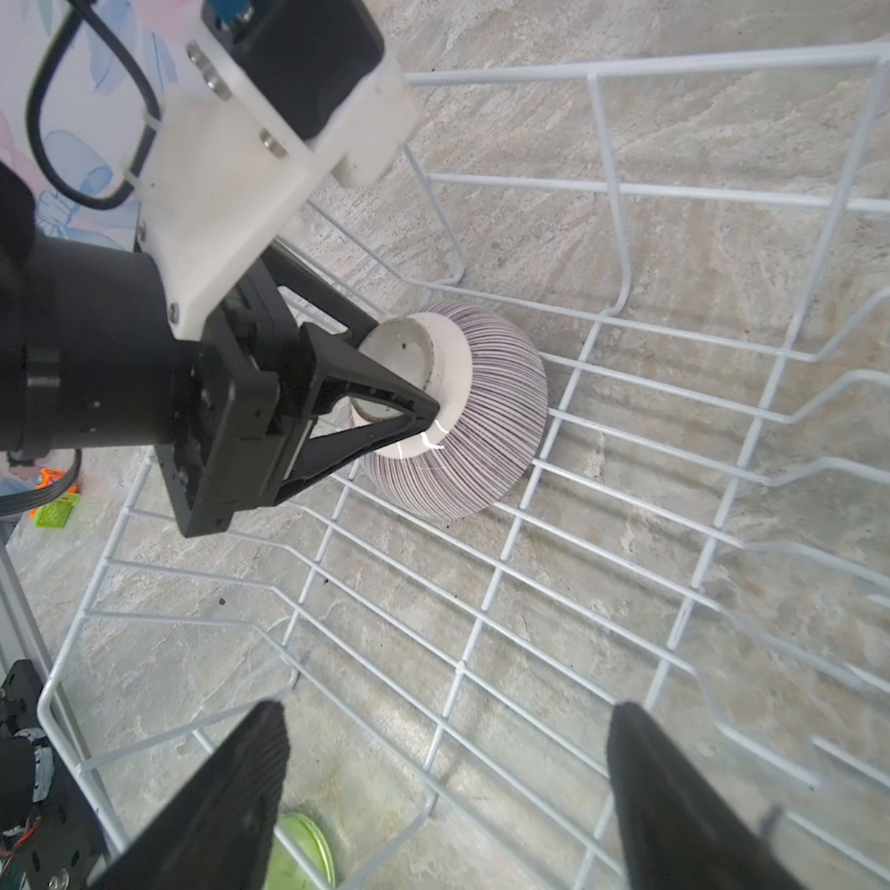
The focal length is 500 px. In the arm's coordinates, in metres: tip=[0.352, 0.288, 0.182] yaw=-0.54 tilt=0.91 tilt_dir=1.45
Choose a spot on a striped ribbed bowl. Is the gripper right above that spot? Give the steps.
Striped ribbed bowl: pixel (451, 480)
Spot straight below the gripper: (605, 669)
Gap right in the picture ~ -0.050 m
Gap up in the picture ~ 0.078 m
Picture right, in the arm's axes = (cos(yaw), sin(yaw)) = (cos(-0.54), sin(-0.54)) = (0.858, -0.514)
Picture up, in the arm's axes = (-sin(yaw), cos(yaw)) = (0.514, 0.858)
Move = gap right * picture right + gap up * picture up = -0.050 * (0.858, -0.514) + 0.078 * (0.514, 0.858) = (-0.003, 0.093) m
New position = tip + move = (0.352, 0.288) + (-0.003, 0.093) = (0.349, 0.381) m
Length of the move = sqrt((-0.003)**2 + 0.093**2) = 0.093 m
Lined up (within 0.02 m)? 0.093 >= 0.02, so no
